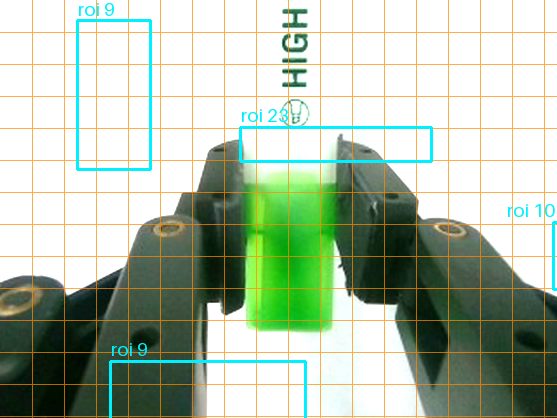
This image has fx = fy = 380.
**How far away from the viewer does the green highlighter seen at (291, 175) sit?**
Depth: 90 mm.

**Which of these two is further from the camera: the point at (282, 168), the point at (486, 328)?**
The point at (282, 168), I'd say.

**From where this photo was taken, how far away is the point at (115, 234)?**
About 155 mm from the camera.

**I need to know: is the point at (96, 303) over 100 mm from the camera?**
no

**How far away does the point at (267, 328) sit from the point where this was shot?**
It's 92 mm away.

